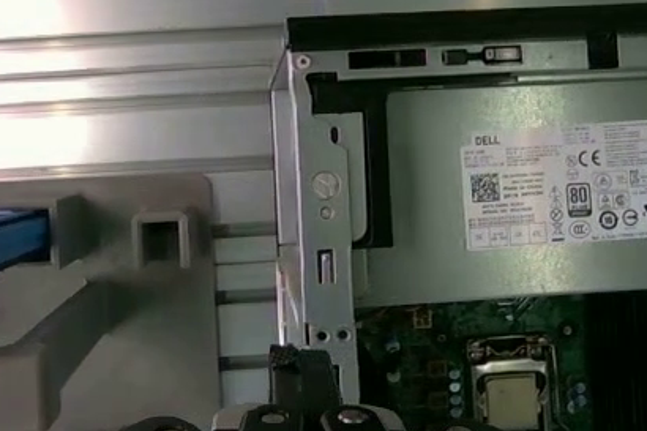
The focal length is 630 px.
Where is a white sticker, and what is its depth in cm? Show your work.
Position in the image: (581, 183)
Endpoints: (564, 127), (572, 242)
Apparent size = √((572 - 564)² + (242 - 127)²) = 115 px
Physical size ≈ 4.1 cm
Distance from the camera = focal length · physical size / apparent size = 630 · 4.1 / 115 = 22.5 cm
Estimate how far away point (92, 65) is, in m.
0.38
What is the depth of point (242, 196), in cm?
37.8
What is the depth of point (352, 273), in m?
0.22
